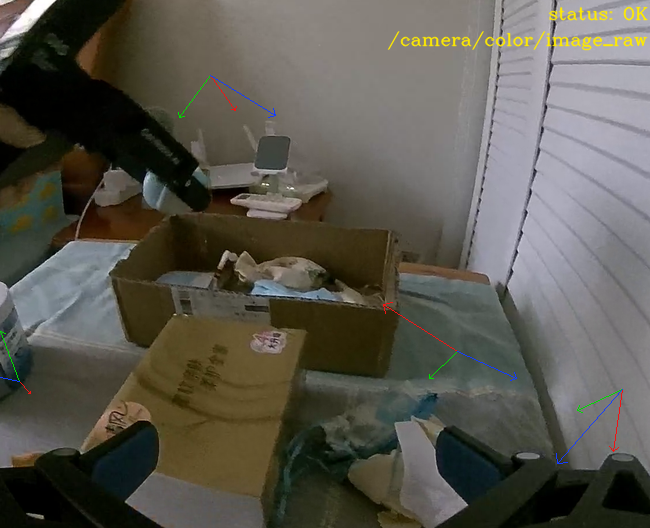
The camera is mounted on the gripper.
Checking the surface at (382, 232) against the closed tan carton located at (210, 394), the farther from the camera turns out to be the surface at (382, 232).
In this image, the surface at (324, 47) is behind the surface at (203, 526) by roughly 71.3 centimeters.
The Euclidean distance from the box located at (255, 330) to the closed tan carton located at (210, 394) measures 6.5 centimeters.
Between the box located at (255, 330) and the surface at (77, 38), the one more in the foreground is the surface at (77, 38).
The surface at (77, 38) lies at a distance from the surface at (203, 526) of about 26.2 centimeters.
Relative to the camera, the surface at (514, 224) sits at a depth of 48.8 centimeters.
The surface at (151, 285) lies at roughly 30.7 centimeters from the camera.
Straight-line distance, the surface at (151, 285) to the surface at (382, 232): 21.3 centimeters.
